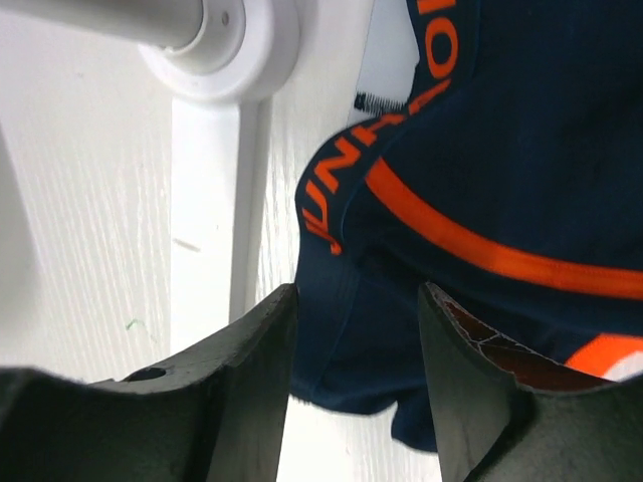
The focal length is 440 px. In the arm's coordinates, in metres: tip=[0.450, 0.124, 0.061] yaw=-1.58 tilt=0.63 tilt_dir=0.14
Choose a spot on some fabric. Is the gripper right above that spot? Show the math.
Fabric: at (565, 188)
Spot straight below the gripper: (362, 271)
Offset right in the picture ≈ 0.073 m
Offset up in the picture ≈ 0.034 m
Picture right, in the arm's axes = (cos(yaw), sin(yaw)) = (cos(-1.58), sin(-1.58)) = (-0.009, -1.000)
Picture up, in the arm's axes = (-sin(yaw), cos(yaw)) = (1.000, -0.009)
Move = offset right × picture right + offset up × picture up = 0.073 × (-0.009, -1.000) + 0.034 × (1.000, -0.009) = (0.033, -0.073) m
New position = tip + move = (0.450, 0.124) + (0.033, -0.073) = (0.483, 0.051) m
Length of the move = √(0.033² + (-0.073)²) = 0.080 m
Lined up (within 0.02 m)? 0.080 ≥ 0.02, so no
